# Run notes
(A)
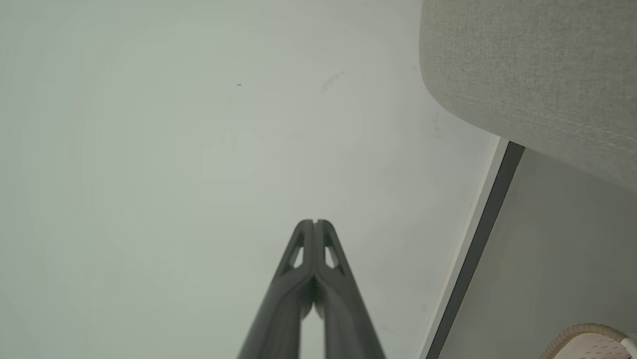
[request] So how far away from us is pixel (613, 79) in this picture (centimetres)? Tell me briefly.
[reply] It's roughly 14.9 centimetres from the lens.
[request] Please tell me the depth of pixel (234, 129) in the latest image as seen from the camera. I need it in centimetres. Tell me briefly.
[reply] 55.2 centimetres, roughly.
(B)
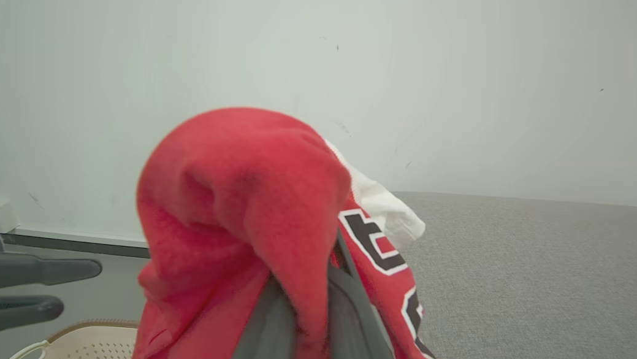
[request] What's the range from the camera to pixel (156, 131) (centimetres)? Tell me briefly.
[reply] 70.5 centimetres, roughly.
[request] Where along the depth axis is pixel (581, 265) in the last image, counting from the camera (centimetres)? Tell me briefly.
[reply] That's 34.2 centimetres.
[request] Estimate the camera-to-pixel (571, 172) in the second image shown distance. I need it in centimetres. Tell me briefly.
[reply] 65.6 centimetres or so.
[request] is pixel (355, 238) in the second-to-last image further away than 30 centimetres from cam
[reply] Yes
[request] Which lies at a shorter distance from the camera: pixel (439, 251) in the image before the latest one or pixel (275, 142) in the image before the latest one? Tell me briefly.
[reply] Pixel (275, 142) in the image before the latest one sits closer.
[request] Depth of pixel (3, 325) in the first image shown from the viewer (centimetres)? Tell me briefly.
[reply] Looks like 67.6 centimetres.
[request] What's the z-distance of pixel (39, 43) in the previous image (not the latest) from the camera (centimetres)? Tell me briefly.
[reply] It's about 45.7 centimetres away.
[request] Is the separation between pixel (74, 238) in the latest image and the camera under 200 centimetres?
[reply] Yes
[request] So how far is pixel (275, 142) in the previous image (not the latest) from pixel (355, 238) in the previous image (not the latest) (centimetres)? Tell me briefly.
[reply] Straight line: 28.0 centimetres.
